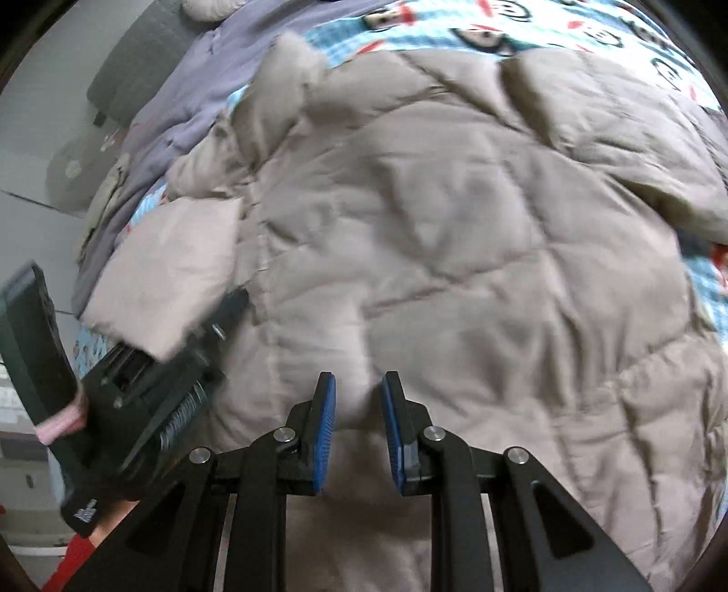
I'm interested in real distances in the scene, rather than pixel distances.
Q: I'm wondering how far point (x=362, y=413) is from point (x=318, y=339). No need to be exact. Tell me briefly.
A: Straight-line distance, point (x=318, y=339) to point (x=362, y=413): 4 centimeters.
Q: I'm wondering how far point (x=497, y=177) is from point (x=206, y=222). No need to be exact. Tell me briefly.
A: Straight-line distance, point (x=206, y=222) to point (x=497, y=177): 17 centimeters.
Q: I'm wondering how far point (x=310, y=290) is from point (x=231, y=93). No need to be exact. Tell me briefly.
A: Straight-line distance, point (x=231, y=93) to point (x=310, y=290): 35 centimeters.
